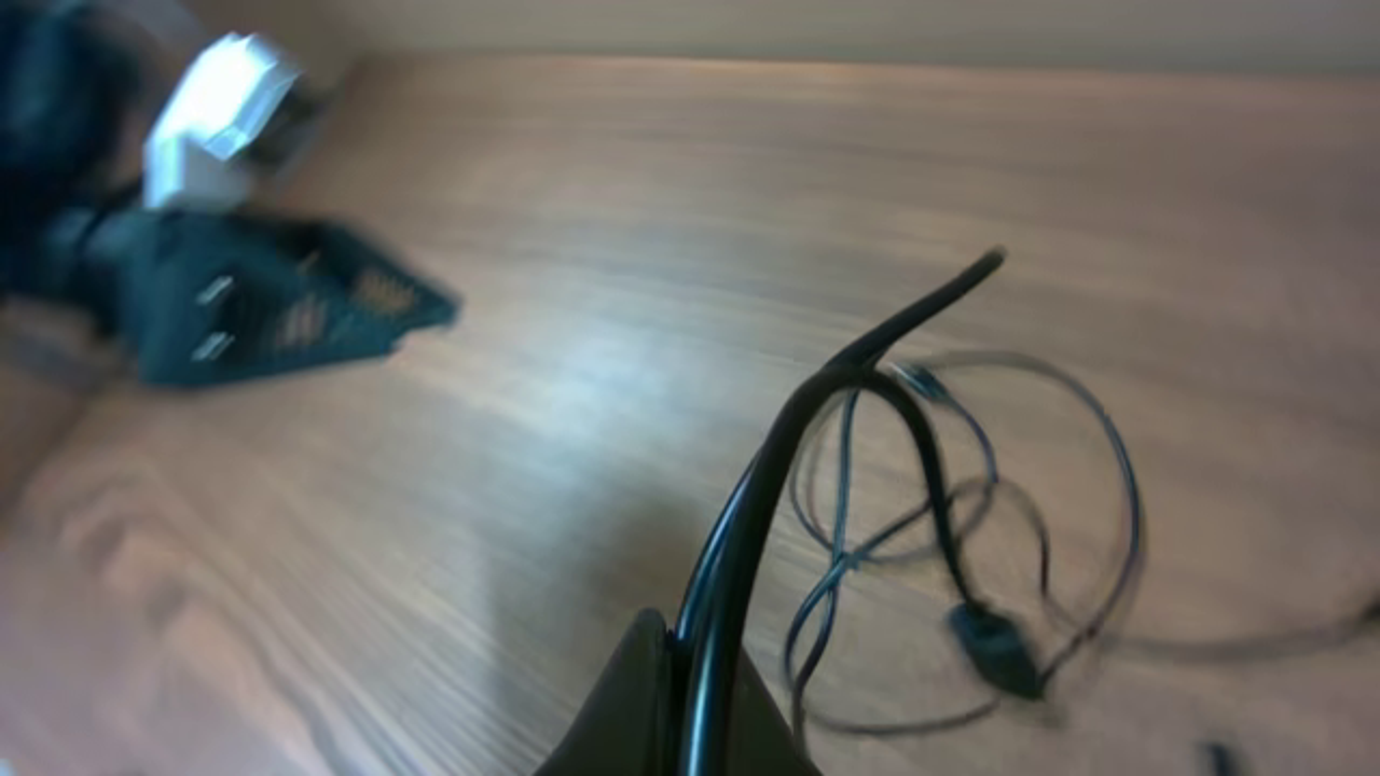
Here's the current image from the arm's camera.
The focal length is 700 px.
Edge to edge, the plug near (988, 634) spans 28 mm.
Looking through the camera, the plug near (988, 634) is about 355 mm away.
